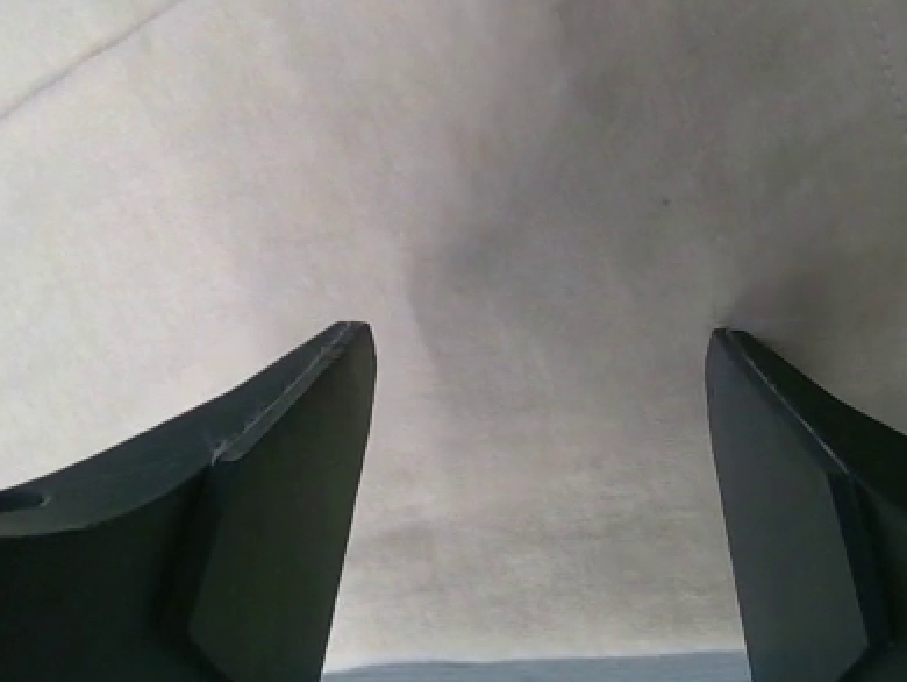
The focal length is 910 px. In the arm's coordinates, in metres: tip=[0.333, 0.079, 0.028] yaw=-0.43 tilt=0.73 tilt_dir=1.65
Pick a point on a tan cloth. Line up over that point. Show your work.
Tan cloth: at (503, 36)
Going straight down, the gripper lands at: (572, 323)
Error right in the image ≈ -0.012 m
Error up in the image ≈ 0.050 m
Image right, in the arm's axes = (cos(yaw), sin(yaw)) = (cos(-0.43), sin(-0.43)) = (0.909, -0.417)
Image up, in the arm's axes = (-sin(yaw), cos(yaw)) = (0.417, 0.909)
Move = error right × image right + error up × image up = -0.012 × (0.909, -0.417) + 0.050 × (0.417, 0.909) = (0.010, 0.050) m
New position = tip + move = (0.333, 0.079) + (0.010, 0.050) = (0.343, 0.129) m
Length of the move = √(0.010² + 0.050²) = 0.051 m
Already lined up (within 0.02 m)? 0.051 ≥ 0.02, so no
